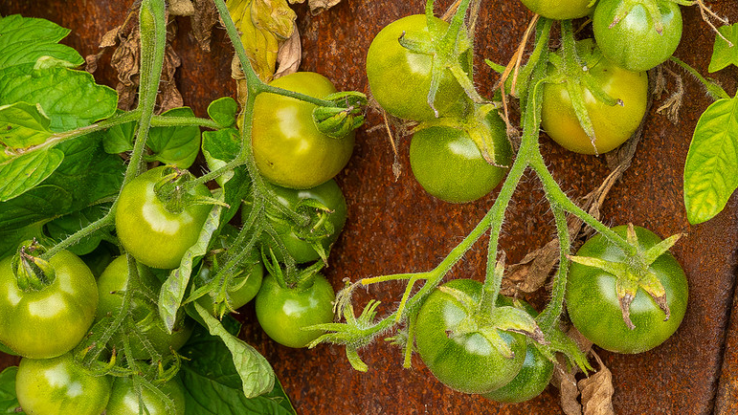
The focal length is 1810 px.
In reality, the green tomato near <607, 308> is 42 millimetres wide.
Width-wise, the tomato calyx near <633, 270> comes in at 31 millimetres.
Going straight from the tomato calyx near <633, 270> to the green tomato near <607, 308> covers 17 millimetres.
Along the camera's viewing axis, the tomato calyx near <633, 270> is 577 millimetres out.
